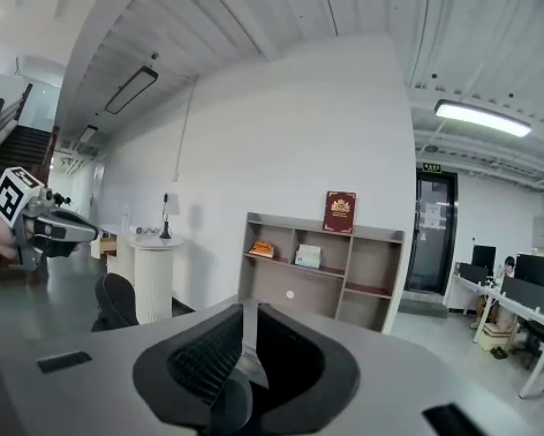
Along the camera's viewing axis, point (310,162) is 1.10 m out.
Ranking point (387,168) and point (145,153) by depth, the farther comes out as point (145,153).
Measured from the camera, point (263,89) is 1.28 m away.
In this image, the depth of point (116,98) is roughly 1.37 m.
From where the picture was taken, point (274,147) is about 1.21 m away.
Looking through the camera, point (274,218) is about 1.18 m away.
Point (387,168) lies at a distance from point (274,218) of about 0.76 m.
